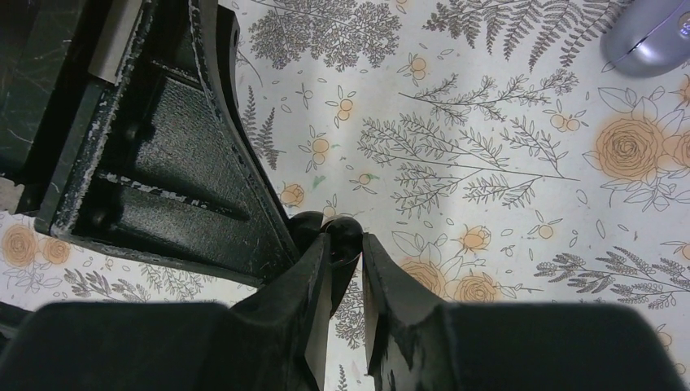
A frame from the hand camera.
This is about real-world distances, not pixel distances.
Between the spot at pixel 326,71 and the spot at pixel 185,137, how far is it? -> roughly 6.9 in
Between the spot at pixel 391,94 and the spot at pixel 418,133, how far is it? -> roughly 1.4 in
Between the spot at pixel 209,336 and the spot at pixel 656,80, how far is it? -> roughly 12.2 in
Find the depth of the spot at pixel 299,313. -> roughly 2.8 in
